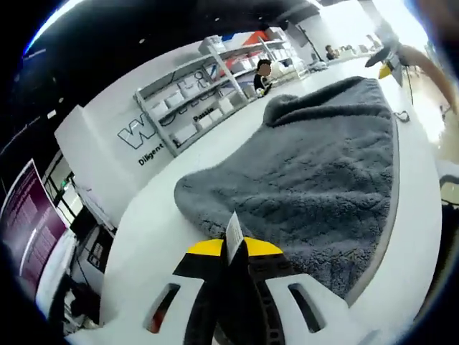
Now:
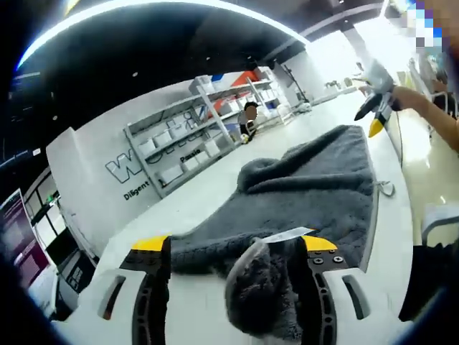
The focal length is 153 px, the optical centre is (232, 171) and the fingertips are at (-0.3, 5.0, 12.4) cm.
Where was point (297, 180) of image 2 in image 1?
[322, 109]
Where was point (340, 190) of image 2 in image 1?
[362, 115]
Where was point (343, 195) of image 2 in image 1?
[366, 118]
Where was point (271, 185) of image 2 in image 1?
[298, 114]
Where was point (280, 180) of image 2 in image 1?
[306, 110]
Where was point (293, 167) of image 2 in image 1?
[316, 102]
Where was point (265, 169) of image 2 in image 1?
[291, 102]
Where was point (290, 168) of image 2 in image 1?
[313, 102]
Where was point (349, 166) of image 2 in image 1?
[368, 101]
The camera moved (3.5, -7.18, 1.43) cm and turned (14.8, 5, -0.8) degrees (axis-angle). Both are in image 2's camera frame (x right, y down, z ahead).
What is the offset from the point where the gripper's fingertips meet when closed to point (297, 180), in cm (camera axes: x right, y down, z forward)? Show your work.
Same point in image 1: (322, 109)
Lens distortion: too large to triangulate
Depth ≈ 27.8 cm
Right of the camera ≈ 12.6 cm
Down from the camera ≈ 1.8 cm
From the fingertips = (right, down, depth) − fingertips = (12.6, 1.8, 27.8) − (-0.3, 5.0, 12.4) = (12.9, -3.2, 15.4) cm
Would the fingertips close on that exact spot? no
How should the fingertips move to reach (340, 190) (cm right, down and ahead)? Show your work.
Same point in image 1: (362, 115)
Lens distortion: too large to triangulate
Depth ≈ 19.8 cm
Right of the camera ≈ 17.2 cm
Down from the camera ≈ 2.9 cm
From the fingertips = (right, down, depth) − fingertips = (17.2, 2.9, 19.8) − (-0.3, 5.0, 12.4) = (17.5, -2.1, 7.4) cm
Would the fingertips close on that exact spot? no
